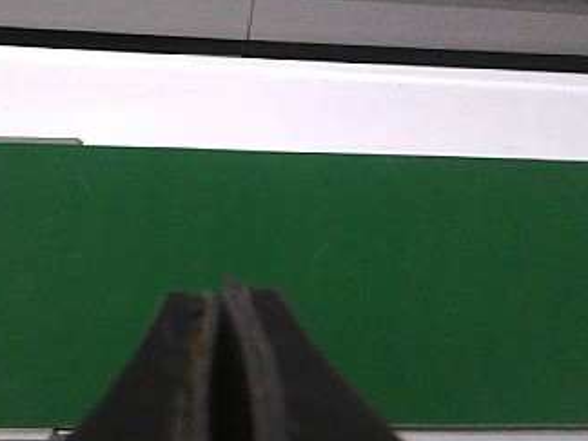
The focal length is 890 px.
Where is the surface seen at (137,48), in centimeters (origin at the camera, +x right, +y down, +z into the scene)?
(-10.7, -11.7, 59.3)

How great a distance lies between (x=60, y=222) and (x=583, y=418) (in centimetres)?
22.0

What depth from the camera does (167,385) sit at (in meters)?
0.093

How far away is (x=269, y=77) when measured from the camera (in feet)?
1.938

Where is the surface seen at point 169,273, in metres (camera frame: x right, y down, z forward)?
(-0.051, 0.022, 0.366)

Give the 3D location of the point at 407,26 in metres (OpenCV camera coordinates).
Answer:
(0.077, -0.132, 0.607)

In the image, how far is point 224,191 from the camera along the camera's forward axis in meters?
0.406

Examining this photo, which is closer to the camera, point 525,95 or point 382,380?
point 382,380

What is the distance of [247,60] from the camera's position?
601mm

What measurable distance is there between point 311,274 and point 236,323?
27.0cm

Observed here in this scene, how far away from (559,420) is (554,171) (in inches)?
5.68

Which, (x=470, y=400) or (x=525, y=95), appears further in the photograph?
(x=525, y=95)

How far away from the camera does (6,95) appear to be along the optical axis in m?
0.539

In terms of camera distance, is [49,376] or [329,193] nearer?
[49,376]

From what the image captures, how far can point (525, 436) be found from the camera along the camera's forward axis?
343 millimetres

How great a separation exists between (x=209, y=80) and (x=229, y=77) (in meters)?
0.014

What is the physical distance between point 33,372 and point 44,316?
0.085 ft

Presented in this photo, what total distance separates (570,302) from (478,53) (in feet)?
0.937

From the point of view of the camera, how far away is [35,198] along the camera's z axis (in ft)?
1.261

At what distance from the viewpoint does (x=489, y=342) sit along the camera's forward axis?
1.202 feet

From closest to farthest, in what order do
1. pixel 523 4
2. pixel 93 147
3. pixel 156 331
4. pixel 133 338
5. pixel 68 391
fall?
pixel 156 331 < pixel 68 391 < pixel 133 338 < pixel 93 147 < pixel 523 4

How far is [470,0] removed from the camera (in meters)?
0.587

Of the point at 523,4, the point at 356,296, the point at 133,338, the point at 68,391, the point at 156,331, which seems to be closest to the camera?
the point at 156,331
